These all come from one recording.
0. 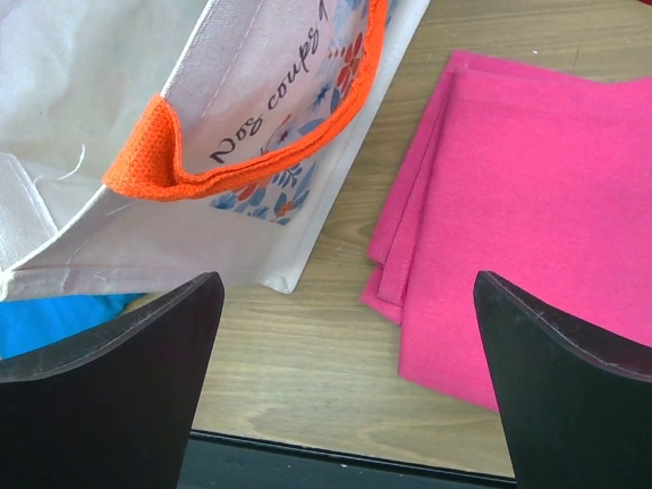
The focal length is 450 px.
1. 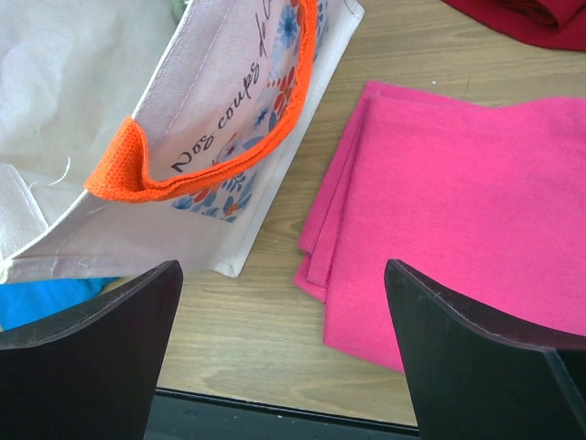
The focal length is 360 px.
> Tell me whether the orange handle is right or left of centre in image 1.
Left.
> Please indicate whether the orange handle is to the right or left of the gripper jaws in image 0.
Left.
